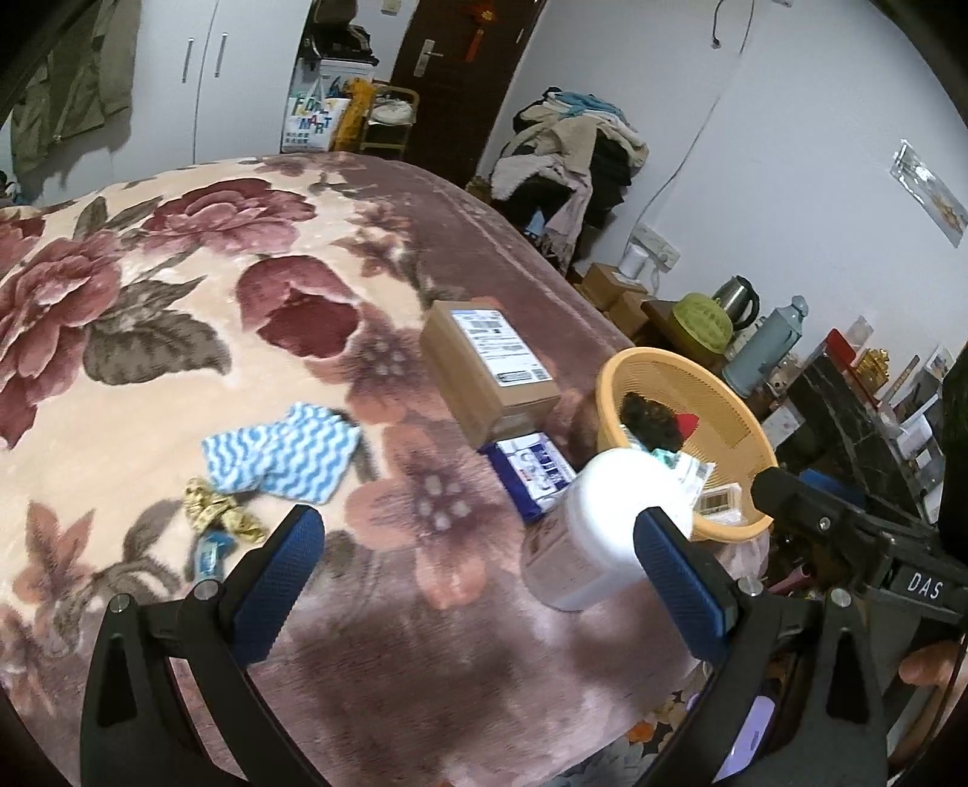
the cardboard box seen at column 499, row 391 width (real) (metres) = 0.113
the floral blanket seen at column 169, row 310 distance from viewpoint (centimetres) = 37.3
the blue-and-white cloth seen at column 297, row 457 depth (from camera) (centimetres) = 29.2
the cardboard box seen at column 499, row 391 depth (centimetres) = 36.8
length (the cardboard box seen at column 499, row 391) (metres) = 0.182
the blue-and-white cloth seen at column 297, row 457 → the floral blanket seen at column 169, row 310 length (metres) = 0.340
